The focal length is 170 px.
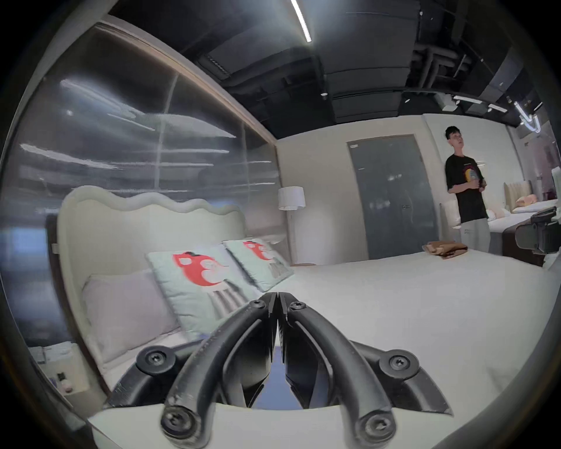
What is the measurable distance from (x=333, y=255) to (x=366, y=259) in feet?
1.95

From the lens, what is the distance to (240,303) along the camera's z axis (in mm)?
592

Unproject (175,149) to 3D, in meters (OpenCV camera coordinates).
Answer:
(-0.812, -0.579, 1.033)

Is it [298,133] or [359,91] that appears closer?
[359,91]

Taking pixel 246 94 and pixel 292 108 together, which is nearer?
pixel 246 94

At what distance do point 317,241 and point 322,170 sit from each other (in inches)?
50.80

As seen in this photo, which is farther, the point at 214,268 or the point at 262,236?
the point at 262,236

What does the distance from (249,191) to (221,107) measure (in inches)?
45.45

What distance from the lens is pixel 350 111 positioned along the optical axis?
2402mm

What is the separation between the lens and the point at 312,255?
293.6 centimetres

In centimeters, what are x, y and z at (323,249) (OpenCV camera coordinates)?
(76.2, 45.4, 286.8)

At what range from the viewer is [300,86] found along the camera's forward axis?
2607 millimetres

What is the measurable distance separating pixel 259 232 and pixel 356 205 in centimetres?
174.9

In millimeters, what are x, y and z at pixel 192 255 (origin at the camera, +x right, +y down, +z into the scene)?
(-382, 136, 647)

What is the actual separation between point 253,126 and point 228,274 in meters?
2.52

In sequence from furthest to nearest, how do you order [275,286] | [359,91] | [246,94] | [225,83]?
[246,94]
[225,83]
[359,91]
[275,286]

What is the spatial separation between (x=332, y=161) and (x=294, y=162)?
734 mm

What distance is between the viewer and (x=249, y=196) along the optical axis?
1979 mm

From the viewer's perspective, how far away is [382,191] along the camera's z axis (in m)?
2.52

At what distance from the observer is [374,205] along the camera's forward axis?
2.58m

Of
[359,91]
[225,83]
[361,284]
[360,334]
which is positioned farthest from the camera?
[225,83]

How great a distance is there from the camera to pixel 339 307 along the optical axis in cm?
57.7

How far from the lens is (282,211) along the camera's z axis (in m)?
2.95
